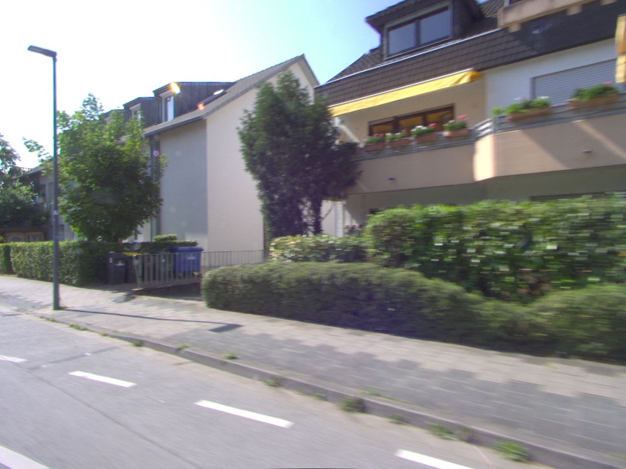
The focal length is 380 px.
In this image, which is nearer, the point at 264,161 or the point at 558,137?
the point at 558,137

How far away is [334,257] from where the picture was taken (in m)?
7.82

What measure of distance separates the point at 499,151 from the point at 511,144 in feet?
0.83

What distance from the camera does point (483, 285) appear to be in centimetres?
635

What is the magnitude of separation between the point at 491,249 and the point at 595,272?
1280 millimetres

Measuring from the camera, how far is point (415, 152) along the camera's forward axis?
33.0ft

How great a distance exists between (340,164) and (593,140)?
226 inches

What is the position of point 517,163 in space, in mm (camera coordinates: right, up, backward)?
(4296, 1440, -8102)

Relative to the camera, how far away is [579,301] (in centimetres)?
455

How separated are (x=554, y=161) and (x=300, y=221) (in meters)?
6.37

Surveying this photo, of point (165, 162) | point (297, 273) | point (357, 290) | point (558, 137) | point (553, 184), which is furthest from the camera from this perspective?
point (165, 162)

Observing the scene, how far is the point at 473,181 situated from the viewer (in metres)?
9.18

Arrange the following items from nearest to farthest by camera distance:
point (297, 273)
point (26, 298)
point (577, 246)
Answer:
point (577, 246), point (297, 273), point (26, 298)

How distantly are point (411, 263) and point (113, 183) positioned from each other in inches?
462

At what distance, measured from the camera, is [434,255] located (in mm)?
6373

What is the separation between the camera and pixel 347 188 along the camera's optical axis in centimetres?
1106

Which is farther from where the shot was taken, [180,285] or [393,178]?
[180,285]

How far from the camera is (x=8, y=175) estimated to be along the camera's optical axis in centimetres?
2902

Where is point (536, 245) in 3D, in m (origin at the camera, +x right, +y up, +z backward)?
(3.16, -0.15, -5.42)

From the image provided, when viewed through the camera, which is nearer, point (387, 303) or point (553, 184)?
point (387, 303)

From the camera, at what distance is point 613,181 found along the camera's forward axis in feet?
28.0

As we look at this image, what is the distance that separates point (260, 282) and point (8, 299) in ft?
27.9

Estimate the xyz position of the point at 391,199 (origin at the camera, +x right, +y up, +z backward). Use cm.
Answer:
(253, 106, -1236)
